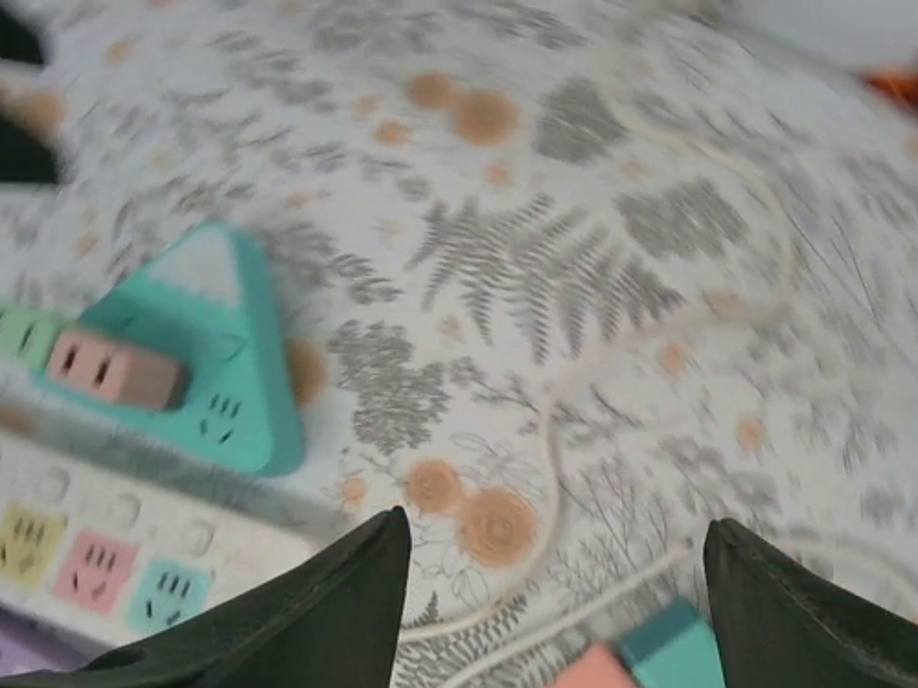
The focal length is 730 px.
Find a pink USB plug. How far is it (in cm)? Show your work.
Position in the image: (116, 372)
Edges: (108, 400), (127, 344)
Size in the image = √((127 − 108)² + (400 − 344)²) = 59 px
Real size ≈ 2.7 cm
Distance from the camera = focal length × real size ÷ size in the image = 730 × 2.7 ÷ 59 = 33.4 cm
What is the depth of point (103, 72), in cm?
46.9
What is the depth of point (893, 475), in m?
0.370
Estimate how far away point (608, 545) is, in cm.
37.0
